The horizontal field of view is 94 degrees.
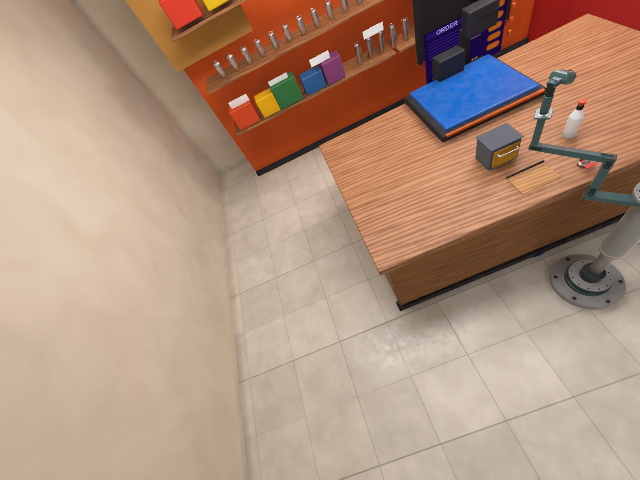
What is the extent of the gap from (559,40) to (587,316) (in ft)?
6.468

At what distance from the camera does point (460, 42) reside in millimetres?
2203

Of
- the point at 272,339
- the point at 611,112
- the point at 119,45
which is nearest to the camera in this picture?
the point at 611,112

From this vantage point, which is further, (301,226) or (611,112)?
(301,226)

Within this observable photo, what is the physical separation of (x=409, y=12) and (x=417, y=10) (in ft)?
3.712

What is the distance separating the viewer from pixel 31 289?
1266mm

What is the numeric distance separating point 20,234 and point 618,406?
3.113 m

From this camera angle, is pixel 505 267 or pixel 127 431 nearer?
pixel 127 431

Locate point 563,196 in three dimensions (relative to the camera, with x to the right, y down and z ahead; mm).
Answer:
(1309, -234, 1596)

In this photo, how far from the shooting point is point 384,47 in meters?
2.657

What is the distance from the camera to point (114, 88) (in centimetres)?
254.5

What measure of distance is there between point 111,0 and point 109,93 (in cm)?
87.2

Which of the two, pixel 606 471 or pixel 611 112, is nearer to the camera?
pixel 606 471

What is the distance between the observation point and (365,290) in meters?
2.472

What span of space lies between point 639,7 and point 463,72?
1.494 m

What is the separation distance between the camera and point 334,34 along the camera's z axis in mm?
2839

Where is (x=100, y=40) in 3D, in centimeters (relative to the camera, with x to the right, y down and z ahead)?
(-197.0, -179.1, 266.6)

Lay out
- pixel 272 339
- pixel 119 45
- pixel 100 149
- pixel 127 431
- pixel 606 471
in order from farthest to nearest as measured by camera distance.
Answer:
pixel 119 45
pixel 272 339
pixel 100 149
pixel 606 471
pixel 127 431

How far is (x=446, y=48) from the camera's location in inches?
87.38

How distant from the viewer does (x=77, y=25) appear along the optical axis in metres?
2.427

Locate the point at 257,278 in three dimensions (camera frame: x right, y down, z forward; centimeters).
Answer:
(-61.5, 37.9, 292.1)

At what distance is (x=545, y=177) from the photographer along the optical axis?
163.8 centimetres

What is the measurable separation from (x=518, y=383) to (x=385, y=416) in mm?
843
